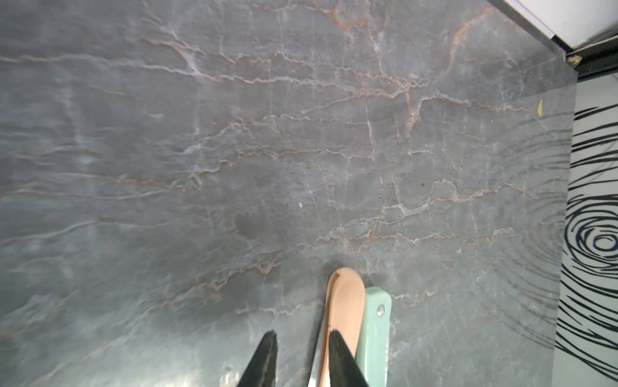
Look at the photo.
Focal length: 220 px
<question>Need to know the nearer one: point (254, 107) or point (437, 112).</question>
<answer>Point (254, 107)</answer>
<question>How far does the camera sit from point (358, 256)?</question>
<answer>Approx. 13.6cm</answer>
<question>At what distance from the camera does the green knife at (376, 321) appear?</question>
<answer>Approx. 13.3cm</answer>
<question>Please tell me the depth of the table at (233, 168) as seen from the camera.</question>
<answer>Approx. 10.4cm</answer>
